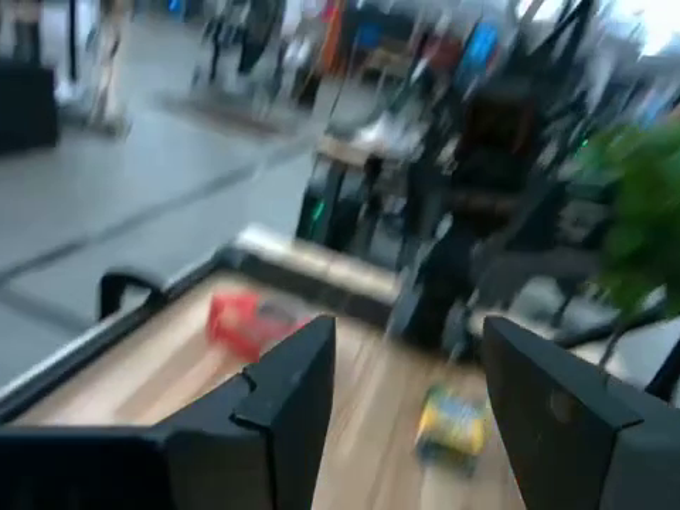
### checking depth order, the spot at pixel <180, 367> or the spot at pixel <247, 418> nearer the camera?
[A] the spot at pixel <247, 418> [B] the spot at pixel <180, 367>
A

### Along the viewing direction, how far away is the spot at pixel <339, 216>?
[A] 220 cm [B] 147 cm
A

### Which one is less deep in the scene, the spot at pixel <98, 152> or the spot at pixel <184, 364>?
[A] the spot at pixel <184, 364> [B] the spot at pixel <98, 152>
A

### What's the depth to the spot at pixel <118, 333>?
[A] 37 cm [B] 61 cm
B

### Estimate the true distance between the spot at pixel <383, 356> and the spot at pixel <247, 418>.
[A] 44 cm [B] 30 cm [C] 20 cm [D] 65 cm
D

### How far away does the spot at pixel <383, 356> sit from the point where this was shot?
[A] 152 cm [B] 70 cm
B

